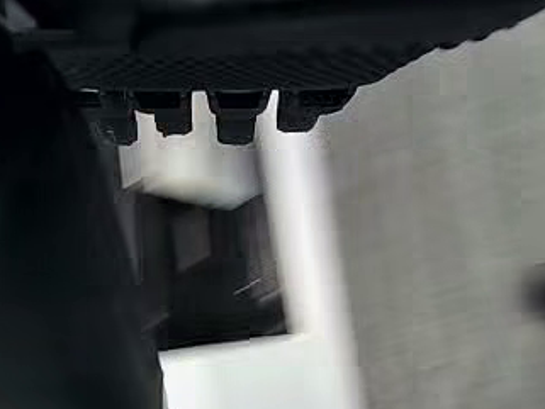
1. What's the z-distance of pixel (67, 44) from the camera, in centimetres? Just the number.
5.4
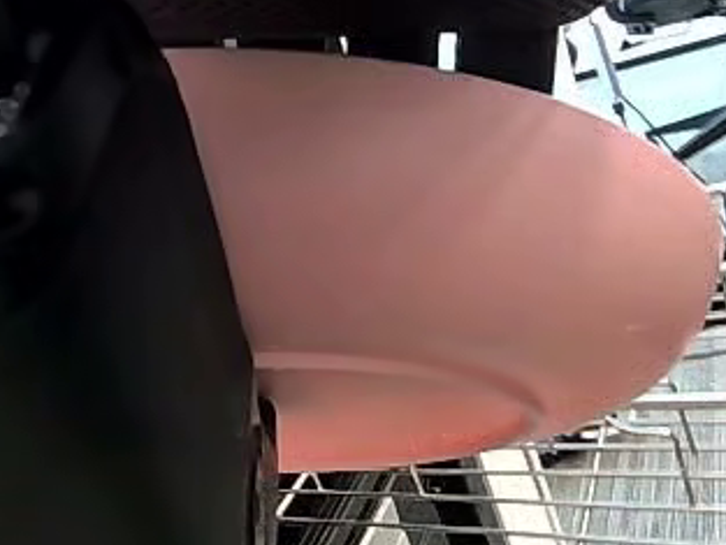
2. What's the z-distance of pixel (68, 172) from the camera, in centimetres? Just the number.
5.0
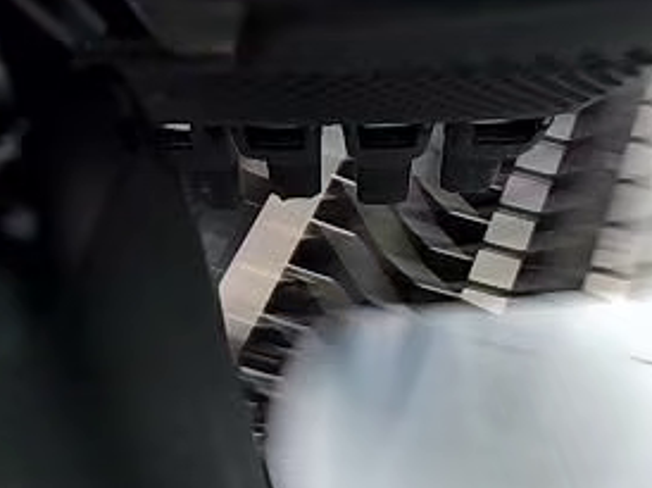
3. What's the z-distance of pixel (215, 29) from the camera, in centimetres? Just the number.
6.1
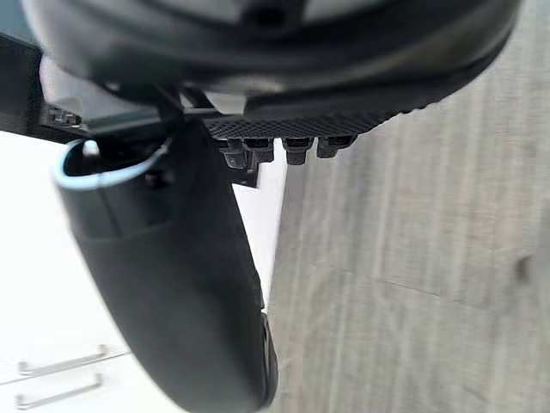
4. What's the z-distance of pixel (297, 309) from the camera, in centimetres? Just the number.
78.1
